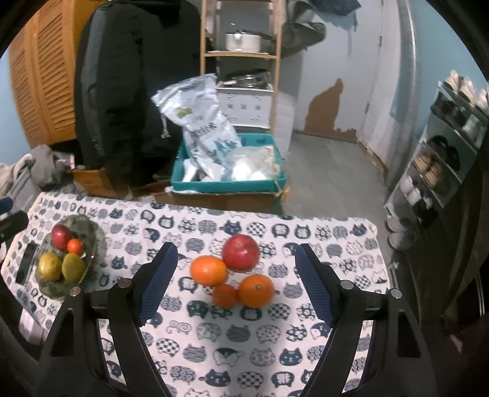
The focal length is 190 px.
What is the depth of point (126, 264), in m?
0.318
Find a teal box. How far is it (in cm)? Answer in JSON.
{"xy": [248, 140], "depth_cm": 72.2}
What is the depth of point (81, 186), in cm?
84.8
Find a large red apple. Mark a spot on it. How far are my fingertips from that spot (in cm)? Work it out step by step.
Where the fingertips would meet: pixel (237, 249), depth ≈ 12.9 cm
Large red apple: pixel (240, 250), depth ≈ 31.8 cm
Ahead = object depth - fingertip depth = 31.8 - 12.9 = 18.9 cm
Right of the fingertips ≈ 0.6 cm
Down from the fingertips ≈ 5.4 cm
Total distance = √(ahead² + right² + down²) = √(18.9² + 0.6² + 5.4²) = 19.7 cm
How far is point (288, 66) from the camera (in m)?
0.799
